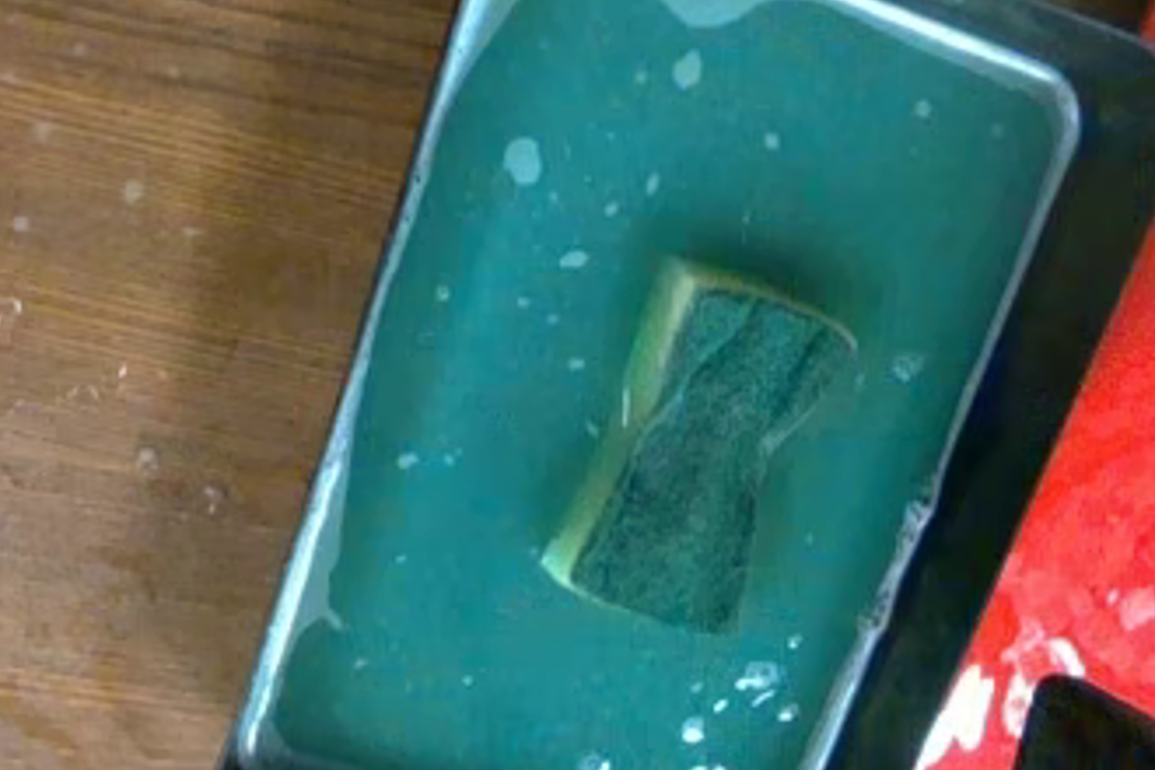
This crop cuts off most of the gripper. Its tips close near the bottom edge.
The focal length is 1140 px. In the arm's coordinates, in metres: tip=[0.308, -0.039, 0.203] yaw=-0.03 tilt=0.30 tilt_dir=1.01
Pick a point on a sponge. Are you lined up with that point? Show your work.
Sponge: at (736, 362)
Going straight down, the gripper lands at: (342, 315)
Gap right in the picture ≈ 0.103 m
Gap up in the picture ≈ -0.011 m
Picture right, in the arm's axes = (cos(yaw), sin(yaw)) = (cos(-0.03), sin(-0.03)) = (1.000, -0.030)
Picture up, in the arm's axes = (-sin(yaw), cos(yaw)) = (0.030, 1.000)
Move = gap right * picture right + gap up * picture up = 0.103 * (1.000, -0.030) + (-0.011) * (0.030, 1.000) = (0.103, -0.014) m
Target = tip + move = (0.308, -0.039) + (0.103, -0.014) = (0.411, -0.053) m
Length of the move = sqrt(0.103^2 + (-0.014)^2) = 0.104 m
Lined up (within 0.02 m)? 0.104 >= 0.02, so no
